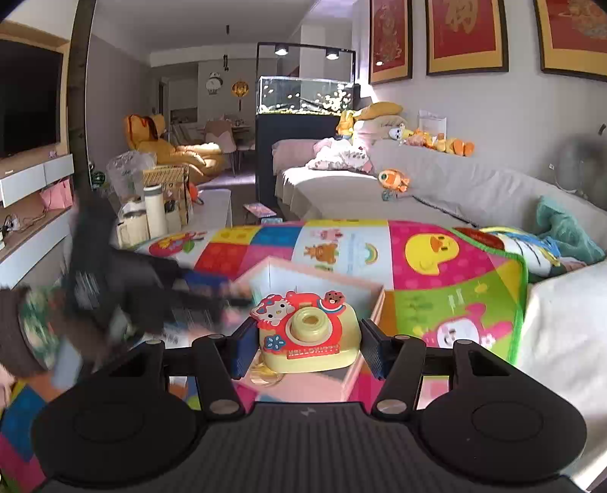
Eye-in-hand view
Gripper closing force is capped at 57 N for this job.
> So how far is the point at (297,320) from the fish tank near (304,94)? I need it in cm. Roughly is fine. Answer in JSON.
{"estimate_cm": 267}
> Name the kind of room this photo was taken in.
a living room
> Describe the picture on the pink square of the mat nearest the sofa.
a yellow duck
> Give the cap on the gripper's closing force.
57 N
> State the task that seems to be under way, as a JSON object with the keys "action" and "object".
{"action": "holding over an open box", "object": "toy camera"}
